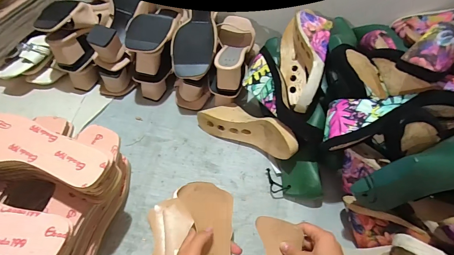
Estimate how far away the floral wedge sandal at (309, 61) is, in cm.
61.4
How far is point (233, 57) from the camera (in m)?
0.626
